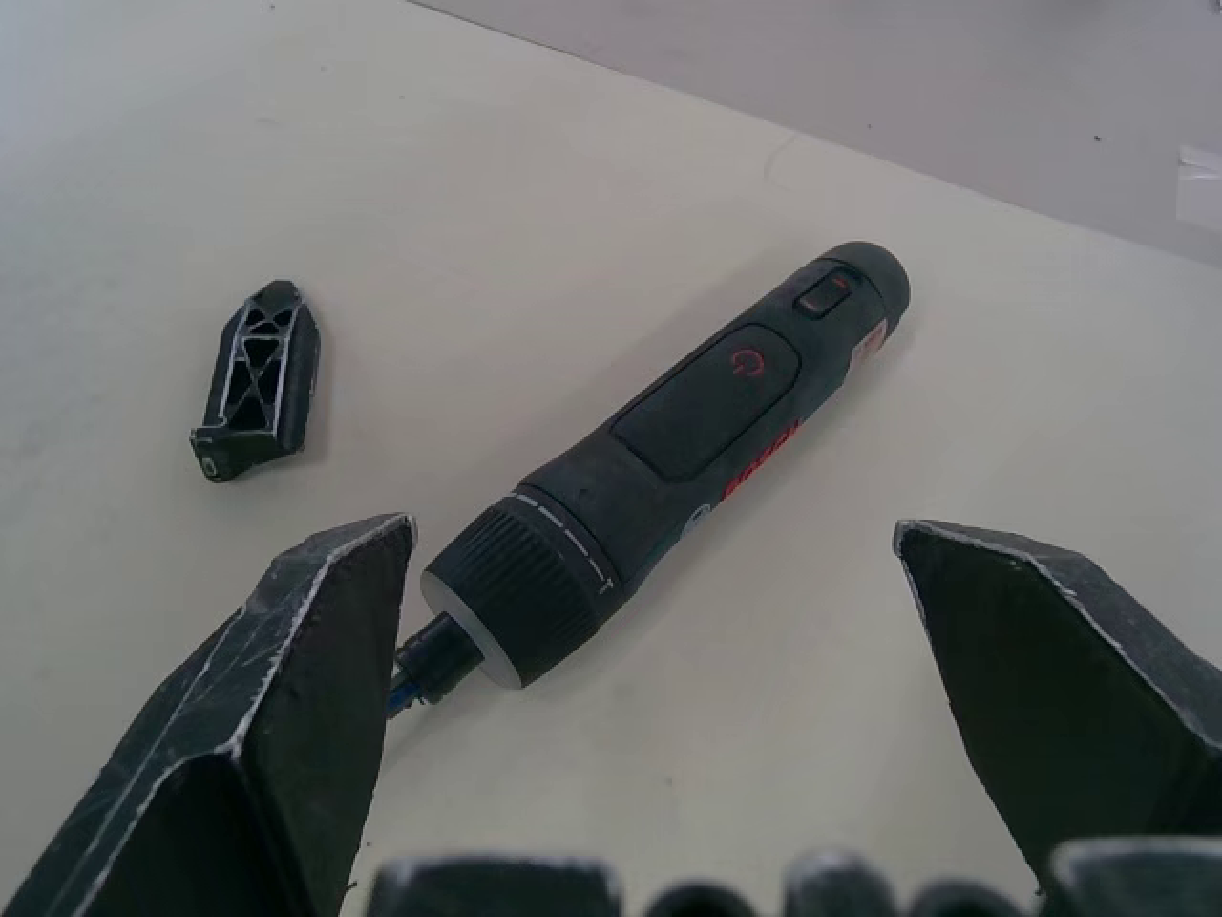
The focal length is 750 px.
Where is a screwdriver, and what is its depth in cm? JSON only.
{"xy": [554, 558], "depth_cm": 15.8}
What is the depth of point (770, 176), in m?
0.29
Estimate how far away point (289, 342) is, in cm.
21.7
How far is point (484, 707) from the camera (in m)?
0.18
